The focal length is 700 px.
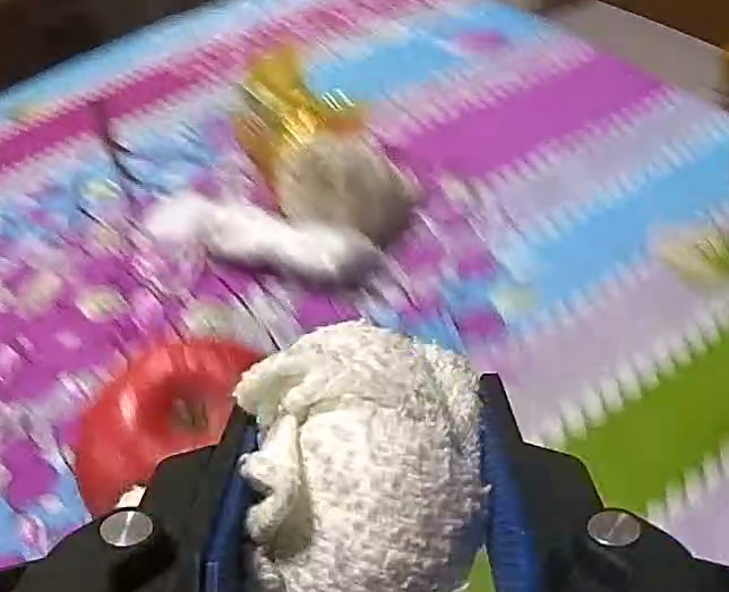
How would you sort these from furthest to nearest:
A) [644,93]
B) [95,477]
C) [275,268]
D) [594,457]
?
[644,93]
[275,268]
[594,457]
[95,477]

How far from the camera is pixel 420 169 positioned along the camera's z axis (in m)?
0.347

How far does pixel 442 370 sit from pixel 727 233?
224 mm

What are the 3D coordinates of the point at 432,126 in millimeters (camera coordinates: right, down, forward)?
(38, -93, 375)

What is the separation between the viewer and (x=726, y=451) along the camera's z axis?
0.203 metres

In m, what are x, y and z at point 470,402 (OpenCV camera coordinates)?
(0.016, 0.016, 0.104)

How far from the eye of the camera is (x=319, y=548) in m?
0.085

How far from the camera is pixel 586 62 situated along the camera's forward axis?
0.399 meters

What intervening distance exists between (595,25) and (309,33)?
5.656ft

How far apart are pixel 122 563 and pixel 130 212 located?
326 mm

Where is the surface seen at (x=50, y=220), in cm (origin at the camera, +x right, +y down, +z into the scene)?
(-18.6, -4.1, 38.2)

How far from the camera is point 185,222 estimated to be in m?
0.345

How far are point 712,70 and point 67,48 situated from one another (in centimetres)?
155.2

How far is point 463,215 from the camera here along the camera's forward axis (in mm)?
316

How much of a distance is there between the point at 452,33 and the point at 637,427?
0.334 metres

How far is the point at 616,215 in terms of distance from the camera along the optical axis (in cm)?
29.5

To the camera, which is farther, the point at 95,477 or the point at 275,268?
the point at 275,268

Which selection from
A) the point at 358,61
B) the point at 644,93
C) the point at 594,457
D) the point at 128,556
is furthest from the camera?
the point at 358,61

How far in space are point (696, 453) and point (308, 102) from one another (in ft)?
0.829

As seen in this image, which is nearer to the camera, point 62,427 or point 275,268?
point 62,427

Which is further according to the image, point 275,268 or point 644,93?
point 644,93

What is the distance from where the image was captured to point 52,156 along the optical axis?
441 mm

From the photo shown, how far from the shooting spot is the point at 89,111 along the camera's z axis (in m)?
0.483
